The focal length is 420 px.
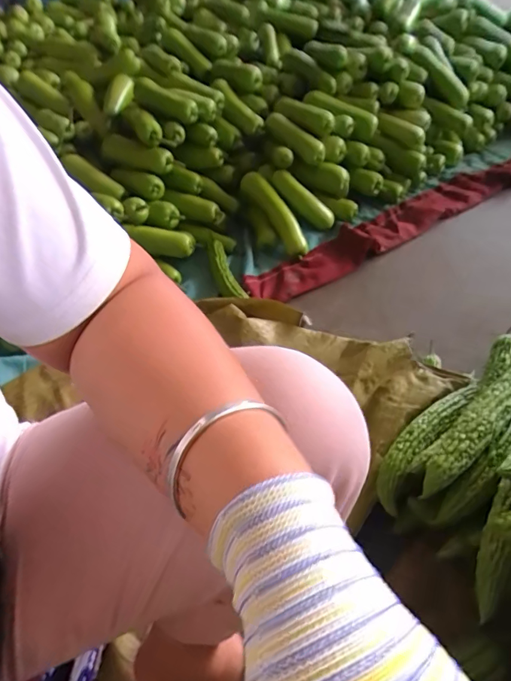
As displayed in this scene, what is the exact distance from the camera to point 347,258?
3.403ft

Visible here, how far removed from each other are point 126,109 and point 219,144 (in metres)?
0.268

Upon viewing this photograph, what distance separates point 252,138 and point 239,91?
0.701ft

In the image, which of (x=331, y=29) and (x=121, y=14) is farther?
(x=121, y=14)

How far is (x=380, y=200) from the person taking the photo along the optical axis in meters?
1.190

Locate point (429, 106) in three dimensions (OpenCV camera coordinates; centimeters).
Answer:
(51.4, -68.8, 125.1)

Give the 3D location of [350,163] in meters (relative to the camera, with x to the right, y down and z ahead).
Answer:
(0.261, -0.483, 1.160)

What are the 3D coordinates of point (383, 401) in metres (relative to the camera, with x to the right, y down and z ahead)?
(0.206, 0.098, 0.686)

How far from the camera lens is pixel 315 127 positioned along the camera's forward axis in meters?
1.070

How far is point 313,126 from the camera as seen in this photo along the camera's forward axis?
3.528ft

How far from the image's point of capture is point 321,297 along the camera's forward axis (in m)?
0.955

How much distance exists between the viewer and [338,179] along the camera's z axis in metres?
1.072

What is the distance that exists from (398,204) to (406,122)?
28.7 centimetres

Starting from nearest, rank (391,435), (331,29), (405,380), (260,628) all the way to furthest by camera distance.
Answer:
1. (260,628)
2. (391,435)
3. (405,380)
4. (331,29)

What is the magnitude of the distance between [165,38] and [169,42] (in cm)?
2.8

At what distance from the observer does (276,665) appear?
0.385 feet

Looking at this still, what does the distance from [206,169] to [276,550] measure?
1176 mm

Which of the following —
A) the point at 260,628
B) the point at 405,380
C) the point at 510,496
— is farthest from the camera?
the point at 405,380

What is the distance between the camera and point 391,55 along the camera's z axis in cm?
114.4

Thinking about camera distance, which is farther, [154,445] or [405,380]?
[405,380]

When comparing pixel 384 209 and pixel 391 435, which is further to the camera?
pixel 384 209

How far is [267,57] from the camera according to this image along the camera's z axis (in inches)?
52.18

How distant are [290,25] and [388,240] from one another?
0.830m
